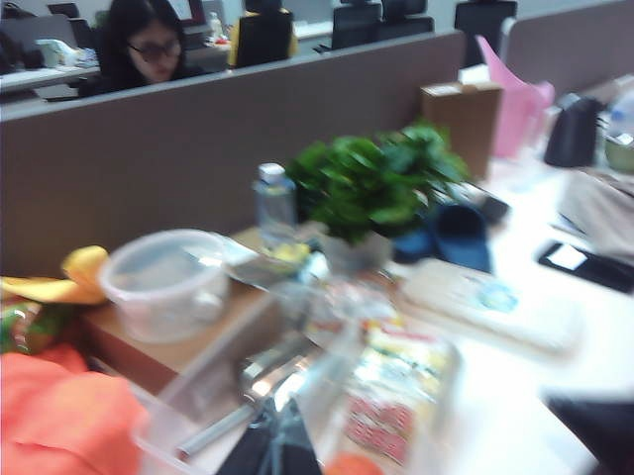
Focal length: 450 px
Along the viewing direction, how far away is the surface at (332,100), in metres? roughly 0.923 m
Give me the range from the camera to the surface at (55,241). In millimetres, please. roughly 667 mm
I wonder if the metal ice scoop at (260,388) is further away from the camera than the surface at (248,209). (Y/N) N
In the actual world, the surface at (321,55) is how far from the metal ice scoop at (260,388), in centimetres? roughly 63.8 cm
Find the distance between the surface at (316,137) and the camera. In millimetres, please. roughly 936 mm
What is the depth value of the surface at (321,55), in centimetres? roughly 87.8 cm
